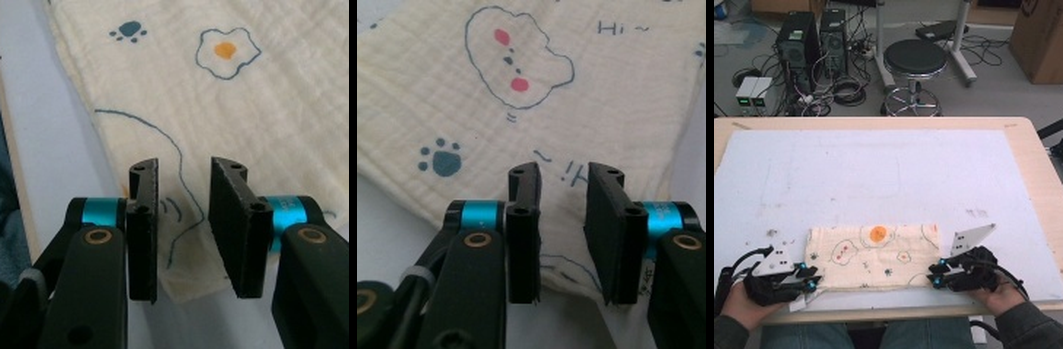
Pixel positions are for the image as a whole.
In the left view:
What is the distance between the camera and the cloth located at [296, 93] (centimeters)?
About 12.8 cm from the camera.
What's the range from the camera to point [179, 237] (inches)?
Roughly 3.7 in.
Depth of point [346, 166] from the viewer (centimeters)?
Looks like 11.2 cm.
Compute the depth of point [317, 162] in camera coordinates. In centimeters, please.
11.4 cm, roughly.
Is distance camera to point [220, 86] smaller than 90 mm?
No
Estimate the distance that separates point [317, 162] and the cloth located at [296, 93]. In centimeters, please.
My estimate is 3.1 cm.
